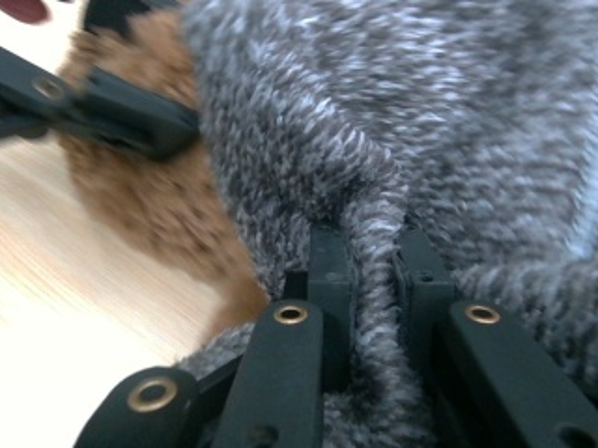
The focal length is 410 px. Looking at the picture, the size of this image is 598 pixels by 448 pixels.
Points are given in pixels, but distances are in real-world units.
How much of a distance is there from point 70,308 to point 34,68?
121 millimetres

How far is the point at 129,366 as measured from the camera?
0.182m

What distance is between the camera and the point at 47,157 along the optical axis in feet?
0.739

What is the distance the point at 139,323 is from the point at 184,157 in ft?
0.296

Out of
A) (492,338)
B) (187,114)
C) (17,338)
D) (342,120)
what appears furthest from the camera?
(17,338)

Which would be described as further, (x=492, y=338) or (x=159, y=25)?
(x=159, y=25)

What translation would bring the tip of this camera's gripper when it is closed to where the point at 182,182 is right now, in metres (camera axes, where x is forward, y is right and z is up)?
(0.032, -0.057, 0.021)

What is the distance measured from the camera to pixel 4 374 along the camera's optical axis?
0.178m

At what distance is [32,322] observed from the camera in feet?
0.618

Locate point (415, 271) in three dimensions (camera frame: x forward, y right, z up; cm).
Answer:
(7.7, 2.3, -0.9)

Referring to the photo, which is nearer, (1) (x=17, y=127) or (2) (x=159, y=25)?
(1) (x=17, y=127)

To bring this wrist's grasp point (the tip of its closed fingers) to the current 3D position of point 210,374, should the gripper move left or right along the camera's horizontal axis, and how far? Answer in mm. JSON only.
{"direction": "left", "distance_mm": 31}

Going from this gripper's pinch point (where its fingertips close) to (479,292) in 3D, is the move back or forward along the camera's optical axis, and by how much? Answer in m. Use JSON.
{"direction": "back", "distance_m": 0.027}

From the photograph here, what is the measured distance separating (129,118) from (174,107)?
0.045 feet

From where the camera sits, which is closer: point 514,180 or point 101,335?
point 514,180

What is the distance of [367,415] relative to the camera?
0.246 ft

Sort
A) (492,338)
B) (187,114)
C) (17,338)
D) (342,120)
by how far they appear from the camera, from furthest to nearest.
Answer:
(17,338) → (187,114) → (342,120) → (492,338)

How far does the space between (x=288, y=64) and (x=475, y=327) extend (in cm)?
6.6

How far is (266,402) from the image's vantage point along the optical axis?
0.052 metres

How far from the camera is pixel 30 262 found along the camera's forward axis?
0.200 meters

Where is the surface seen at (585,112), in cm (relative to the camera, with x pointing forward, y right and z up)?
(8.6, 6.5, 2.5)

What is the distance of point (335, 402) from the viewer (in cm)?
7.8

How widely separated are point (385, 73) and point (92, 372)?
171mm

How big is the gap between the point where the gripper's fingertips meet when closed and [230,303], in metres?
0.103

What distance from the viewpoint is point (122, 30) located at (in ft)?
0.459

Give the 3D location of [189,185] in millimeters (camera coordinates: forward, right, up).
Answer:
(144, -37, 13)

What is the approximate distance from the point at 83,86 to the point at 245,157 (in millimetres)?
53
